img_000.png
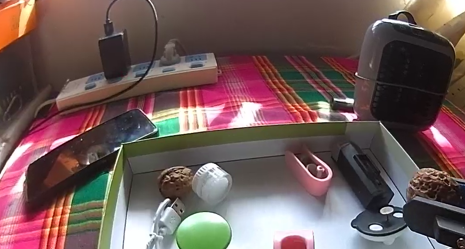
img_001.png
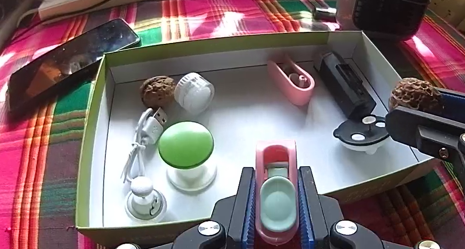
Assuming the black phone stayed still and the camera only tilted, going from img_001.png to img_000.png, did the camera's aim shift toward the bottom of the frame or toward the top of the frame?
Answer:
Toward the top of the frame
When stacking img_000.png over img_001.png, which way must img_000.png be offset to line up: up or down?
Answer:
Up
